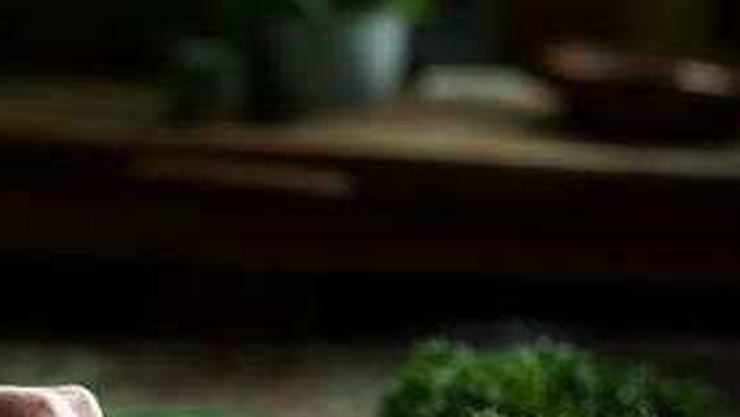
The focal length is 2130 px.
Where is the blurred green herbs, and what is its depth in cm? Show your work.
Position in the image: (519, 396)
Opposite edges: (380, 412), (703, 383)
Apparent size = sqrt((703 - 380)^2 + (412 - 383)^2) = 324 px
Actual size: about 11.8 cm
Depth = focal length * actual size / apparent size = 2130 * 11.8 / 324 = 77.6 cm
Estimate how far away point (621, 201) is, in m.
1.041
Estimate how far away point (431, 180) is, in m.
1.052
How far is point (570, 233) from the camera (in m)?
1.050
